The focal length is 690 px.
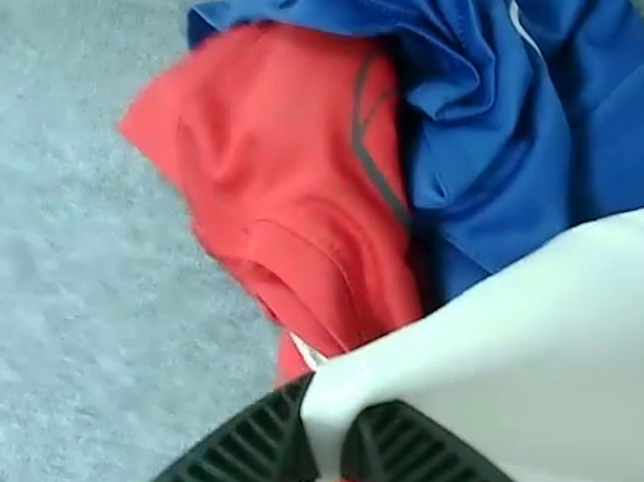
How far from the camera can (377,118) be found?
0.233m

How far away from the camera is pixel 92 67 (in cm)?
40.9

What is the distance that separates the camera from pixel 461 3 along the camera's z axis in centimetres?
23.1

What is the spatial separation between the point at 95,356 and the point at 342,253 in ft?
0.606

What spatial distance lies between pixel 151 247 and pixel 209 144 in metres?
0.092

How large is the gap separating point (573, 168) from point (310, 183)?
3.85 inches

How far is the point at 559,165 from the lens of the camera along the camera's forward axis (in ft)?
0.752

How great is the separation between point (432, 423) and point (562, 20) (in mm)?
200

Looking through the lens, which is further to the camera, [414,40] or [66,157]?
[66,157]

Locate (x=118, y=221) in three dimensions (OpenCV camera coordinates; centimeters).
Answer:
(-10.6, -1.0, 37.0)

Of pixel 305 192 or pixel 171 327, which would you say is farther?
pixel 171 327

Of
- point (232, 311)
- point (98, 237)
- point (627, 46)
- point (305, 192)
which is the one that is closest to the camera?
point (305, 192)

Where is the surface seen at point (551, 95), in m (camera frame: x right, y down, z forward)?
(0.078, -0.049, 0.231)

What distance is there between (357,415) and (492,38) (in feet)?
0.508

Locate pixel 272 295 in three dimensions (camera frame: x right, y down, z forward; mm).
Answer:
(-17, 19, 240)

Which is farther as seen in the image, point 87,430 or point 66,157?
point 66,157

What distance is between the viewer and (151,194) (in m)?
0.365

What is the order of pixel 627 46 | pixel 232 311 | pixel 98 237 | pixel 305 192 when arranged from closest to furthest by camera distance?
pixel 305 192 → pixel 627 46 → pixel 232 311 → pixel 98 237

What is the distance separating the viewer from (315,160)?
0.233 metres

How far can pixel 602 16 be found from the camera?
25.9cm

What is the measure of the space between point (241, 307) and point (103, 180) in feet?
0.384

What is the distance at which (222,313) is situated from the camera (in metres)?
0.328

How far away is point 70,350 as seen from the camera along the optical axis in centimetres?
36.2
